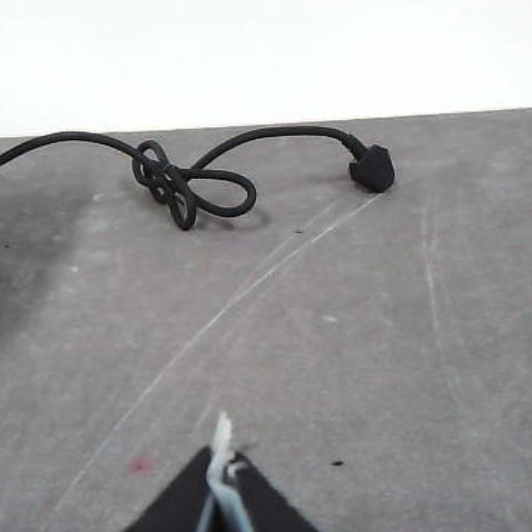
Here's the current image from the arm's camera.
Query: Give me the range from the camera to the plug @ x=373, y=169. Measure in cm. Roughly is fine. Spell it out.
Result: Fifty-two centimetres
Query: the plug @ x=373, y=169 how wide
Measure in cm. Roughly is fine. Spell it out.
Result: Three centimetres
